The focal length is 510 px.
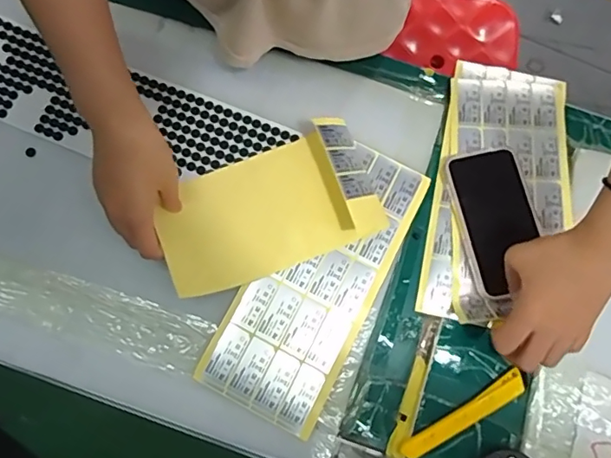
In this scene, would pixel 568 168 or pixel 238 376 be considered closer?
pixel 238 376

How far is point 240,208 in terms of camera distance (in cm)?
51.8

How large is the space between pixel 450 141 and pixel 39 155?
43.0cm

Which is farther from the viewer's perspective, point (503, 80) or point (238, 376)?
point (503, 80)

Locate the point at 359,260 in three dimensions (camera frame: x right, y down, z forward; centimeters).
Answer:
(5.2, 3.0, 51.4)

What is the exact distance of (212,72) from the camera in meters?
0.545

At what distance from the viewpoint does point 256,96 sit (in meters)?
0.543

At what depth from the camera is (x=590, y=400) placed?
50.4 cm

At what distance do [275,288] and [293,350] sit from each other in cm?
6.0

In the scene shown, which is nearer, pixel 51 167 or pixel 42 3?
pixel 42 3

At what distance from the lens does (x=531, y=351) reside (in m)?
0.460

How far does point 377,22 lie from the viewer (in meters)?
0.495

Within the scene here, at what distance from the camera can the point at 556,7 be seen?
1424 millimetres

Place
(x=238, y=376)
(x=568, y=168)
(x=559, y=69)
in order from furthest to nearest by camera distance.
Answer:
(x=559, y=69), (x=568, y=168), (x=238, y=376)

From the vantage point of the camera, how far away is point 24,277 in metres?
0.494

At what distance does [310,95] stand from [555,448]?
41.5 cm

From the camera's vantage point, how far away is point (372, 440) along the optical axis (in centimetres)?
49.7

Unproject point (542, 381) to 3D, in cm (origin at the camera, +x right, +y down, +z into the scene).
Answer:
(22.4, 14.4, 50.7)

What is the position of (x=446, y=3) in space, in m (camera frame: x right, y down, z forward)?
(0.250, -0.404, 0.913)

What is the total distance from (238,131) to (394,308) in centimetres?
24.2

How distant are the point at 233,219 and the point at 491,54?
23.94 inches

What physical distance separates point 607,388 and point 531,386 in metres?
0.070

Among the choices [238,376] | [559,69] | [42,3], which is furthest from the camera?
[559,69]
